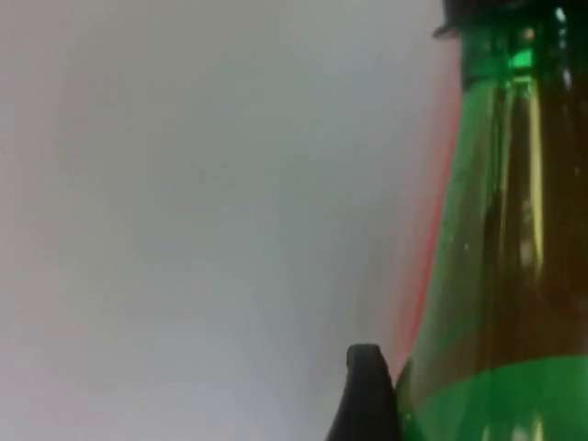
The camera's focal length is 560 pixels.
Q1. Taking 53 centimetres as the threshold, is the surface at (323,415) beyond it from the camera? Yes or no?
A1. no

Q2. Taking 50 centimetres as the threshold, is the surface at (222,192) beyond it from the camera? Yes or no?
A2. no

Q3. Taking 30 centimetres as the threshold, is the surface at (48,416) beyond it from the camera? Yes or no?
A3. no

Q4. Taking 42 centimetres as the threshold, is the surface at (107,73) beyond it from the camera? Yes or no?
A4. no

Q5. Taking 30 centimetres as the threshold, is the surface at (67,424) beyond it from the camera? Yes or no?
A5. no

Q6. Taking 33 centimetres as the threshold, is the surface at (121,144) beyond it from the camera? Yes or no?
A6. no

